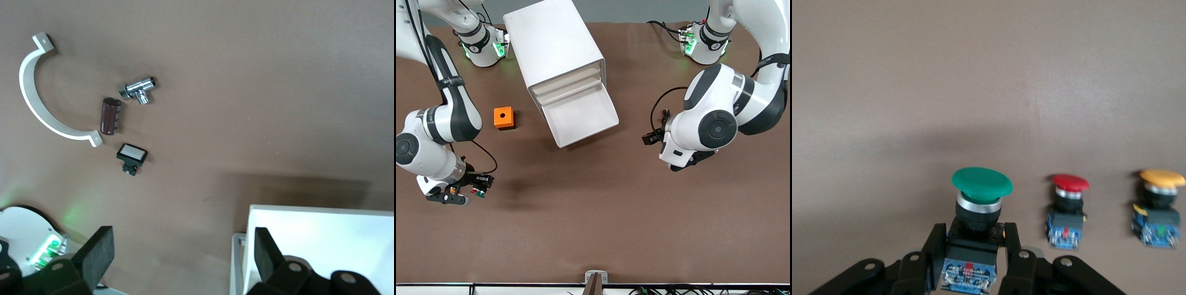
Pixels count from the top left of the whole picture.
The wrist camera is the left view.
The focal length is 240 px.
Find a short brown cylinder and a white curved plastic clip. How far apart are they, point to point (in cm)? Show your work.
Short brown cylinder: at (110, 116), depth ≈ 40.5 cm
White curved plastic clip: at (38, 108), depth ≈ 43.1 cm
Difference in the image plane ≈ 14.2 cm
Depth difference = 43.1 - 40.5 = 2.6 cm
Straight-line distance = √(difference in the image plane² + depth difference²) = √(14.2² + 2.6²) = 14.4 cm
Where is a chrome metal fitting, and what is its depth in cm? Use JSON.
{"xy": [139, 91], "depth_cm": 38.3}
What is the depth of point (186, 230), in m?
0.57
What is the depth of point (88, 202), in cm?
56.2
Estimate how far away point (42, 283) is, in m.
0.10
